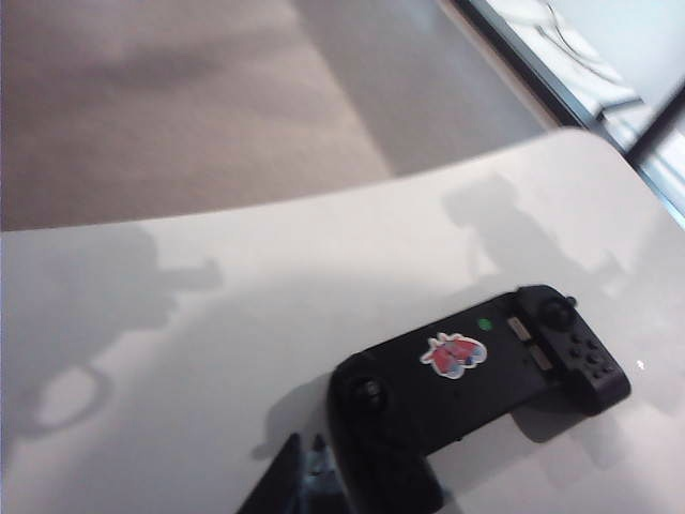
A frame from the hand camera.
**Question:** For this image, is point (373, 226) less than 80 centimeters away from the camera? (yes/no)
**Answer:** yes

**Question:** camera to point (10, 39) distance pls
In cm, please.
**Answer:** 157.3 centimeters

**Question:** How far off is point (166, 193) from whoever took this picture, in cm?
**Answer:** 133.9 centimeters

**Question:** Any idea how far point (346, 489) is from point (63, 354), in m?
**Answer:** 0.213 meters

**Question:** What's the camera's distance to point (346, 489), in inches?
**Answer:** 12.7 inches

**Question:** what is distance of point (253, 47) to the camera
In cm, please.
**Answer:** 176.1 centimeters

